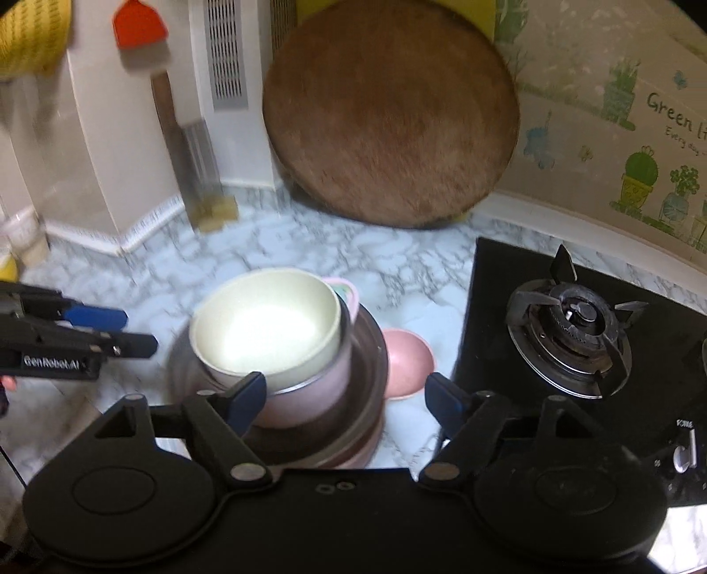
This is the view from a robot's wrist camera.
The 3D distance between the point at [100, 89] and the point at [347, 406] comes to 510 millimeters.
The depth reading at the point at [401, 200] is 497 millimeters.
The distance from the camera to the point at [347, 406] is 246 millimeters.
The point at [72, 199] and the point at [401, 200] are 581 millimeters apart.
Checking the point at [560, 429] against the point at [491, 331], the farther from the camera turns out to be the point at [491, 331].
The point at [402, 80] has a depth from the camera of 359 millimeters.
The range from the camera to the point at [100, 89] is 288 millimeters.
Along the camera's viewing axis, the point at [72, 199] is 414 millimeters out.
